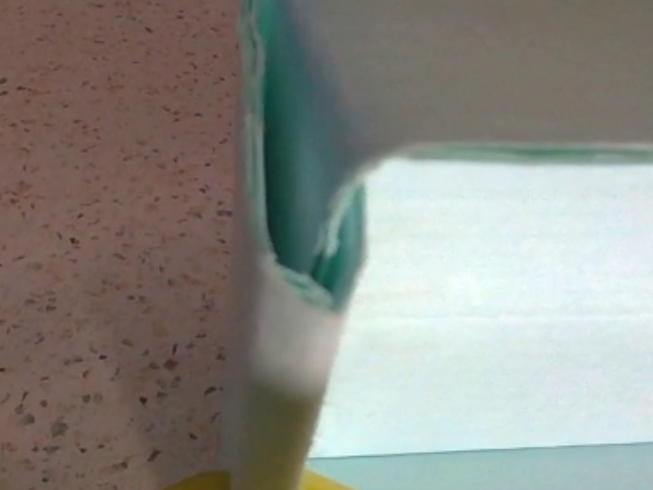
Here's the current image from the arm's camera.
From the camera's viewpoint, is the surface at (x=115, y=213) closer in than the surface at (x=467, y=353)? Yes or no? No
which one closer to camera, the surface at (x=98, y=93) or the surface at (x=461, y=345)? surface at (x=461, y=345)
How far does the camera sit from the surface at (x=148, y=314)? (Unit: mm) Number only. 162
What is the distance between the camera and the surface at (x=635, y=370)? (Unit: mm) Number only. 123
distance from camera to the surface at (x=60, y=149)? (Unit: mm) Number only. 207
